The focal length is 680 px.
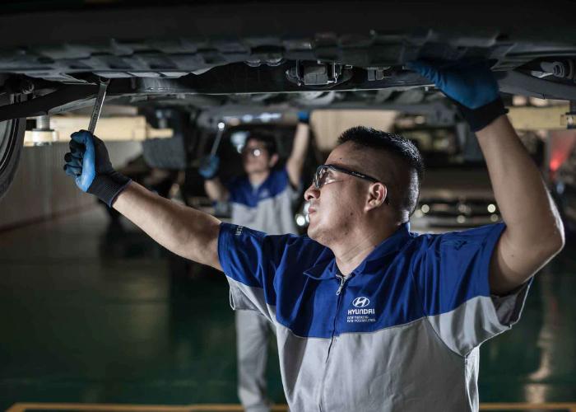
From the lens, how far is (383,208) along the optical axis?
1.99 metres

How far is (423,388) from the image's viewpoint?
1803mm

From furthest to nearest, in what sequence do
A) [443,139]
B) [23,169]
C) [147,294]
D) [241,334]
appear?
[23,169] → [443,139] → [147,294] → [241,334]

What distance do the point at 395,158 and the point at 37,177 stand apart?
10952 millimetres

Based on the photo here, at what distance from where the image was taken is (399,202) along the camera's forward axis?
201cm

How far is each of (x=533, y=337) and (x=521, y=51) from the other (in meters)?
4.28

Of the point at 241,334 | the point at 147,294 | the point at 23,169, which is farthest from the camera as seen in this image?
the point at 23,169

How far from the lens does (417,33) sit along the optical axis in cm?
138

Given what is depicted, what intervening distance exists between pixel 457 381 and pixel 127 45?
118cm

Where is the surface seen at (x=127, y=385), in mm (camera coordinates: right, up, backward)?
(-1040, -1157, -4426)

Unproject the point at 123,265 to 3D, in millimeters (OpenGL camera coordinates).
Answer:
(-1991, -720, -8266)

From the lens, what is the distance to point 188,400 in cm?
417

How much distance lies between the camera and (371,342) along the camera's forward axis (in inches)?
72.5

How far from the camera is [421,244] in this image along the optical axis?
1.94m

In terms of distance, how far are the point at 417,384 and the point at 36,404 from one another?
10.2 ft

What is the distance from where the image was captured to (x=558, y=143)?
8.48 metres

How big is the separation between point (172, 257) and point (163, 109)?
4002mm

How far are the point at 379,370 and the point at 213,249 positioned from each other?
64 centimetres

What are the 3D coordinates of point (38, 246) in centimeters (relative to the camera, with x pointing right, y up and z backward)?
(-353, -58, -967)

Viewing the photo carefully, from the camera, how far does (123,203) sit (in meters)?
2.09

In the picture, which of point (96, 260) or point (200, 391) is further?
point (96, 260)

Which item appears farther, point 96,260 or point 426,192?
point 96,260

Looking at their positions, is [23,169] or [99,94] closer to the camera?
[99,94]
